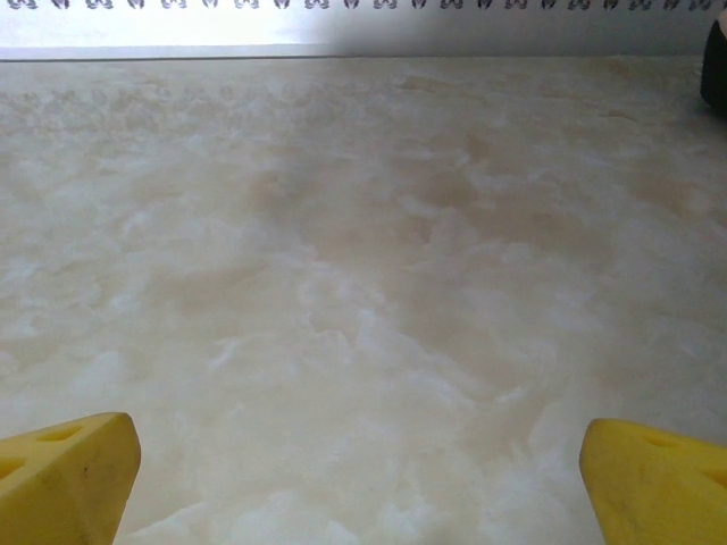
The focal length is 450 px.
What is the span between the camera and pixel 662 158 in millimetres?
302

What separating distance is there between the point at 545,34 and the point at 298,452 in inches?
17.28

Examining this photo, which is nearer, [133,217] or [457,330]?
[457,330]

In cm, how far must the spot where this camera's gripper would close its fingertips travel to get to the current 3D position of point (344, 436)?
7.5

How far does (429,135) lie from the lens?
31.2cm

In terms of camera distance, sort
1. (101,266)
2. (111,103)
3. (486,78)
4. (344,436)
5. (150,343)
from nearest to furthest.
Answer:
(344,436), (150,343), (101,266), (111,103), (486,78)

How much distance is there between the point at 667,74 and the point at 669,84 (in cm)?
2.3

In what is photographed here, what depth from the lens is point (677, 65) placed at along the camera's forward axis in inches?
16.19

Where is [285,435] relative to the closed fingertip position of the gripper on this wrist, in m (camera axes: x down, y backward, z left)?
(0.024, -0.070, 0.027)

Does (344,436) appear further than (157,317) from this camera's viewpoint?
No

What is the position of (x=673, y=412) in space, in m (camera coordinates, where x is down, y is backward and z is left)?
(0.054, -0.174, -0.125)

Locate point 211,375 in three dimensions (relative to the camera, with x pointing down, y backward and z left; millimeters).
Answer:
(40, -180, 58)

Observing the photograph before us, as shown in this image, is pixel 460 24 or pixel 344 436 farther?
pixel 460 24

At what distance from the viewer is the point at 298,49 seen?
0.406 m

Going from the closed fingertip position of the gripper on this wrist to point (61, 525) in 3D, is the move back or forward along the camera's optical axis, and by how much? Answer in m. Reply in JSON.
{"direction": "back", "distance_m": 0.022}

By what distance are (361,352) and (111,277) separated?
0.415 ft

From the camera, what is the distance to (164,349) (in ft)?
0.616

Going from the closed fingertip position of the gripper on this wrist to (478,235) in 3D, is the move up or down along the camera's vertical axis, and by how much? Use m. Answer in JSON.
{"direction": "up", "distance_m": 0.056}

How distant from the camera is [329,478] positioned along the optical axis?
6.07 inches

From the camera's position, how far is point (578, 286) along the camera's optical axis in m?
0.219

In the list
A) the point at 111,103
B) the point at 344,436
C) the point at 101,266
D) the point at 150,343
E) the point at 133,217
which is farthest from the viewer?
the point at 111,103

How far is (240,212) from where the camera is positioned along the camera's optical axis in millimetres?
250

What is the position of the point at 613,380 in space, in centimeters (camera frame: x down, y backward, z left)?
(4.3, -18.3, -10.7)

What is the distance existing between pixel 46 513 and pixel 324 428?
10.6 cm

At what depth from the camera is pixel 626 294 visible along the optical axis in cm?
21.6

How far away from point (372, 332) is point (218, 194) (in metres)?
0.130

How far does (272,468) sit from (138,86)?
0.326 metres
